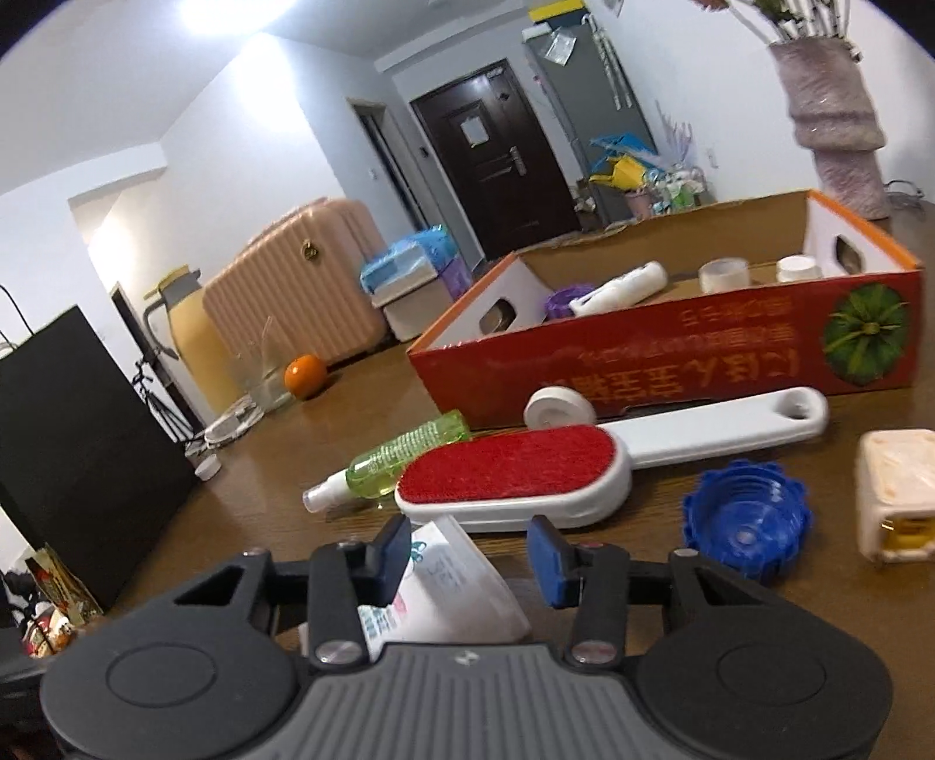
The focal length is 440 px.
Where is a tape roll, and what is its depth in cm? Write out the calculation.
Position in the image: (553, 407)
Edge pixels: (524, 409), (590, 404)
Span in pixels = √((590 − 524)² + (409 − 404)²) = 66 px
Real span ≈ 3.8 cm
Distance = focal length × real span / span in pixels = 440 × 3.8 / 66 = 25.3 cm
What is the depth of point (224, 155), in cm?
238.0
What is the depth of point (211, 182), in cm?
251.0
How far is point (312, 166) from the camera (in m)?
2.378
